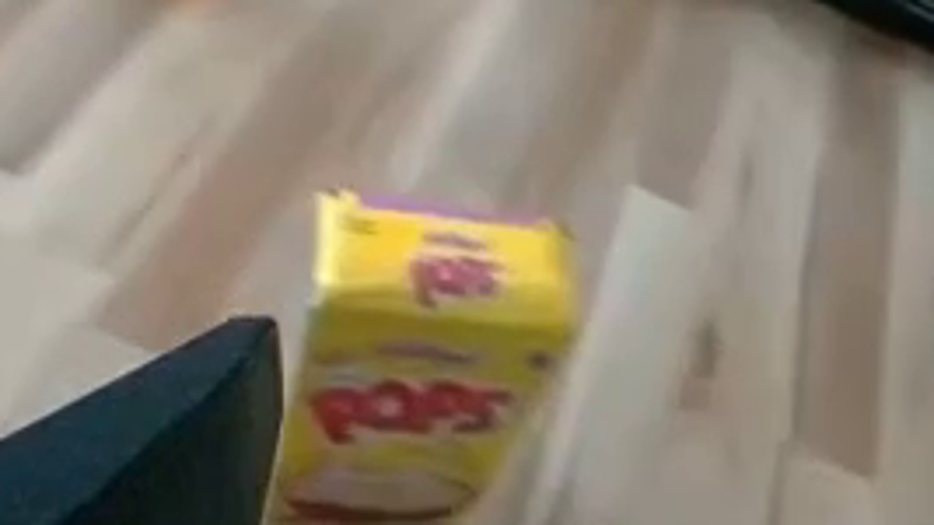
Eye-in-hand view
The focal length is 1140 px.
Give me the width of the yellow cereal box at [439, 341], please. Use millimetres. Digits only.
69
What's the depth to the yellow cereal box at [439, 341]? Use millimetres. Digits only.
310
